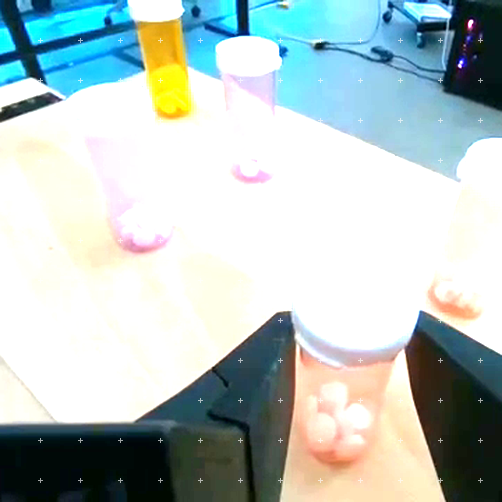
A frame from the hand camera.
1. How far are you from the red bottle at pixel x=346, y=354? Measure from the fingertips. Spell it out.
Two centimetres.
